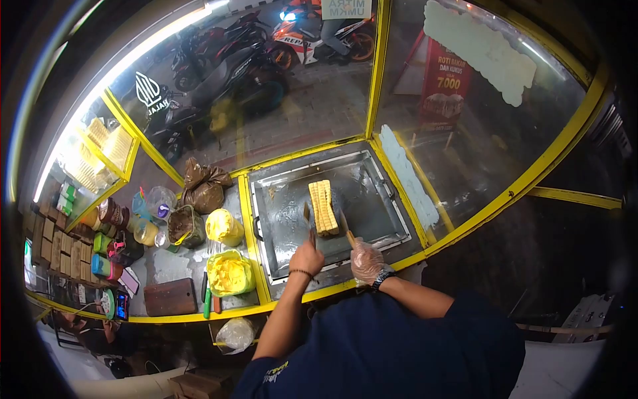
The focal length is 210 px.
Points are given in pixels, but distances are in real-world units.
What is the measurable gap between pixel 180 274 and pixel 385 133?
101.3 cm

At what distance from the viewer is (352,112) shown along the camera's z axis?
7.025ft

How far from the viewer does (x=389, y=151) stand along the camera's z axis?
2.518ft

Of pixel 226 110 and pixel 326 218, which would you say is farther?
pixel 226 110

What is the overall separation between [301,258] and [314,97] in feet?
7.59

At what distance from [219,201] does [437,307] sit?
82.2cm

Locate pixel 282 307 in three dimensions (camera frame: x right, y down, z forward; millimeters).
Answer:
(-95, 232, 410)

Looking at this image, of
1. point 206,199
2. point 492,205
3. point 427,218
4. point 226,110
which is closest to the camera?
point 492,205

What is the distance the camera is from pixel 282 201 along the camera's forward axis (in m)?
0.79

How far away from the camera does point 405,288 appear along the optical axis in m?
0.43

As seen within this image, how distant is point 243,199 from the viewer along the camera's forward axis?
792 mm

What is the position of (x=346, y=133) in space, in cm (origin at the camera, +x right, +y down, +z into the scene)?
(22.0, -71.4, 199.3)

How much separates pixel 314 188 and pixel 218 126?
0.63 meters

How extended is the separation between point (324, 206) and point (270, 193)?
24.5 cm

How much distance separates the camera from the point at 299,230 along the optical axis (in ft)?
2.43

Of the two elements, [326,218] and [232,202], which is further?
[232,202]

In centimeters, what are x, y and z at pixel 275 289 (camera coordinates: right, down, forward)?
(-16.9, 28.9, 63.8)

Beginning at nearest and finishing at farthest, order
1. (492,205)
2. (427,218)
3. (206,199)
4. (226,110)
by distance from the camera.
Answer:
(492,205)
(427,218)
(206,199)
(226,110)

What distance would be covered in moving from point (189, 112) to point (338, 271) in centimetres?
208.6

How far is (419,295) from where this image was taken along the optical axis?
38.9cm

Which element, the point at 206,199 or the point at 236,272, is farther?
the point at 206,199

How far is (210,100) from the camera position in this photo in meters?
1.51

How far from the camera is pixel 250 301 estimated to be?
625 mm
